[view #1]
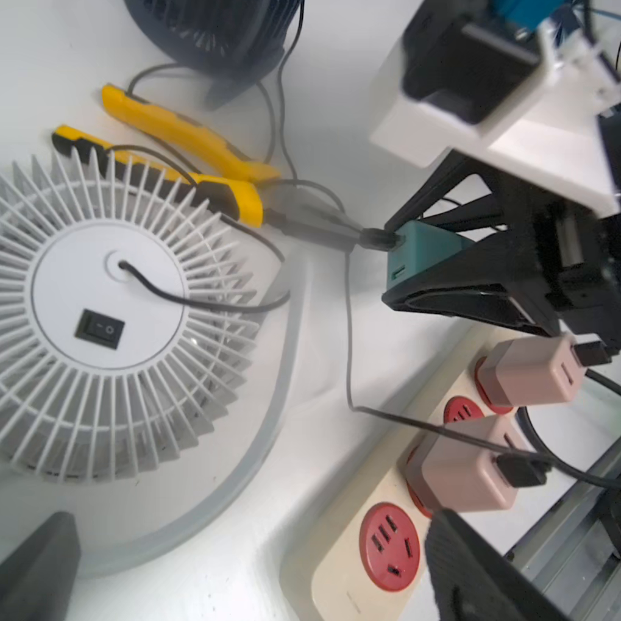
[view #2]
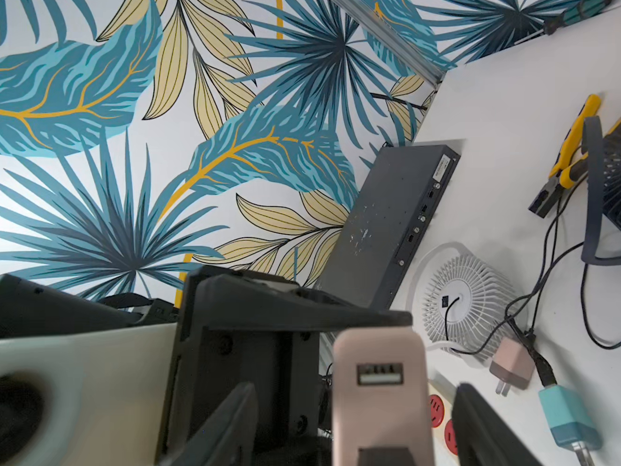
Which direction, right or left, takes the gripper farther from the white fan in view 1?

right

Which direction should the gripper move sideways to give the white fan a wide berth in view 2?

left

